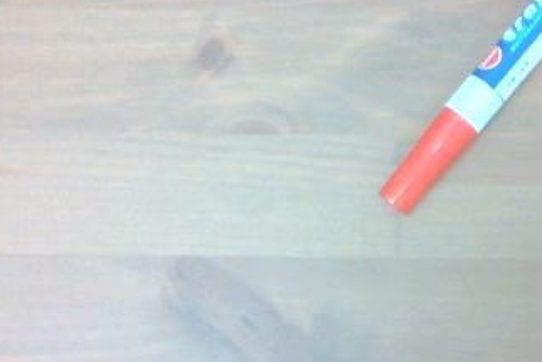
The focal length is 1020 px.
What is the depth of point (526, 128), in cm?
37.0
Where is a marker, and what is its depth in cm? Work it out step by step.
Position in the image: (517, 56)
Edge pixels: (496, 43), (530, 71)
Span in pixels = sqrt((530 - 496)^2 + (71 - 43)^2) = 44 px
Physical span: about 1.5 cm
Depth = focal length * physical span / span in pixels = 1020 * 1.5 / 44 = 34.8 cm
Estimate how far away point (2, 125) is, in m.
0.373
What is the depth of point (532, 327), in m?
0.366
